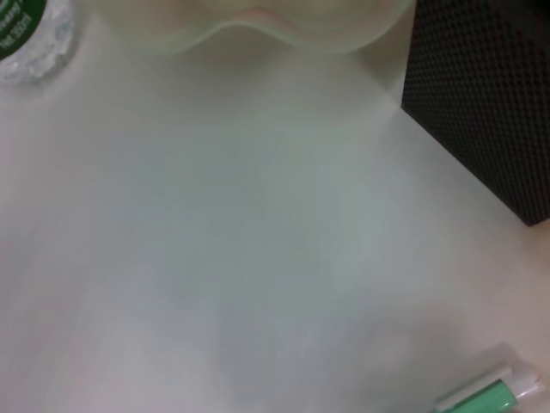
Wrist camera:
The camera sees the bottle seen at [21, 34] at a depth of two hundred nineteen millimetres.
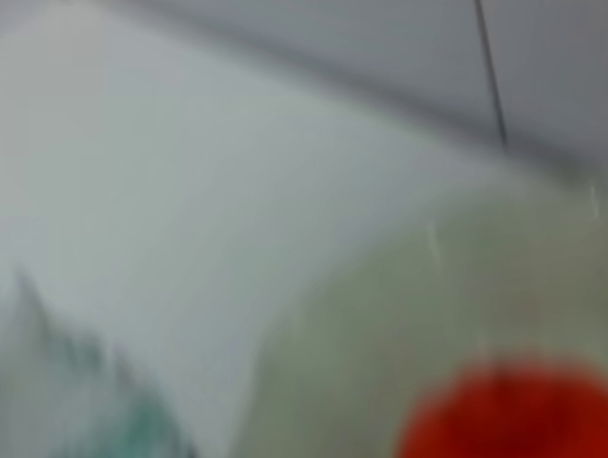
The camera sees the plate seen at [360, 364] at a depth of four hundred twenty-eight millimetres.
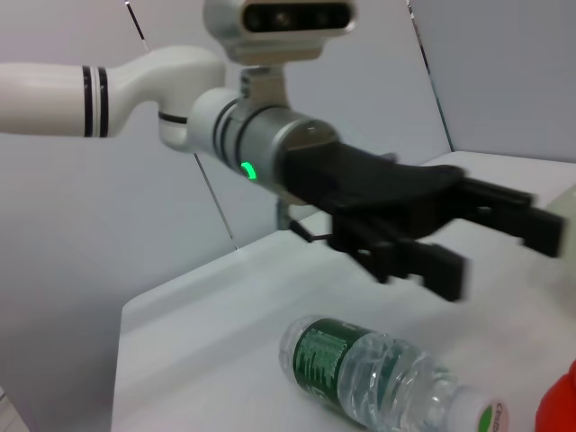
The camera sees the surface at [555, 181] at a depth of six hundred forty-nine millimetres.
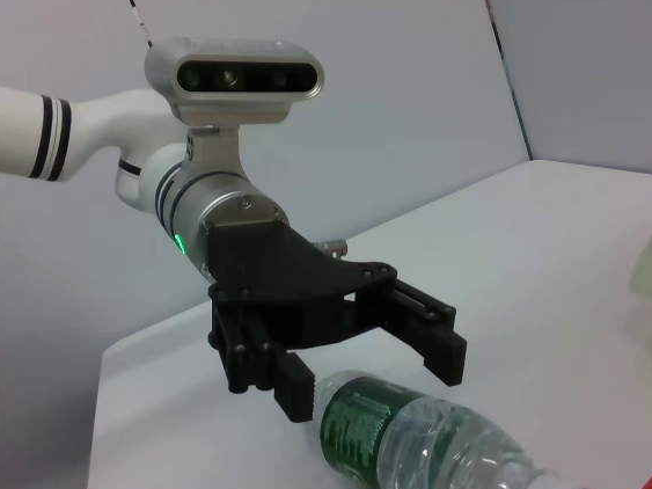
The camera sees the bottle seen at [438, 458] at a depth of three hundred thirty millimetres.
